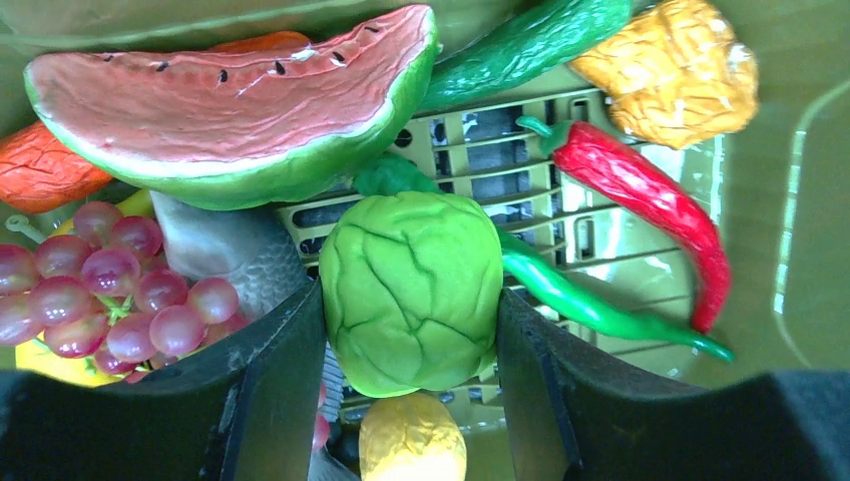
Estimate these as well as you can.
- How about the pale green cabbage, does it exceed 1 inch across? Return a boolean.
- True
- I want to know how far the red chili @ <652, 200> is from the watermelon slice @ <231, 100>. Use inches.
- 7.3 inches
- For my depth test, please say which of the pale green cabbage and the green chili @ <581, 301> is the farther object.
- The green chili
